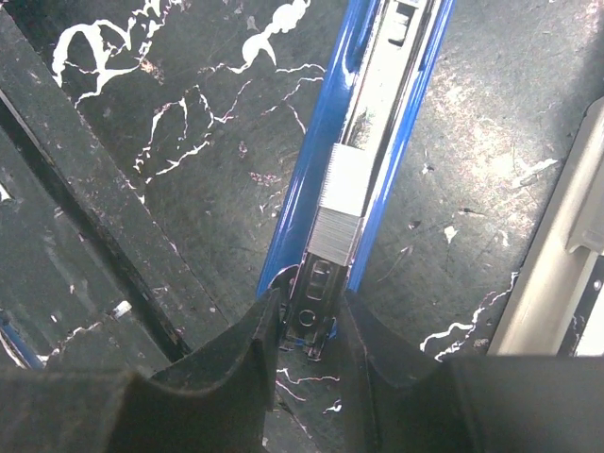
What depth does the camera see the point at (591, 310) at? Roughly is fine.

It's about 12cm away.

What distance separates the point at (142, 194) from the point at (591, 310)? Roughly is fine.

~17cm

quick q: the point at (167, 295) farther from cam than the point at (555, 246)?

Yes

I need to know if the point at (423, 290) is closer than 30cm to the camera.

Yes

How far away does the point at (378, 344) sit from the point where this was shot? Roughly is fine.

It's 8cm away.

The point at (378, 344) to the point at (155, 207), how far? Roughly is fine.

Approximately 12cm.

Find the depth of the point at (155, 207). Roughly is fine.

Somewhere near 17cm.

